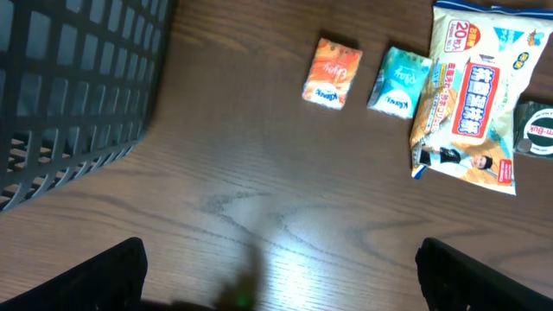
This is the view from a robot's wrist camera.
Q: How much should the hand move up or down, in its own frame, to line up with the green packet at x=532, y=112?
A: 2.8 centimeters down.
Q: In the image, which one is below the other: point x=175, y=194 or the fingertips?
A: The fingertips.
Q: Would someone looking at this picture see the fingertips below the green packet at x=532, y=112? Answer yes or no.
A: Yes.
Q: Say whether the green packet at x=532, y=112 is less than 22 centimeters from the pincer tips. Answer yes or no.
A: No.
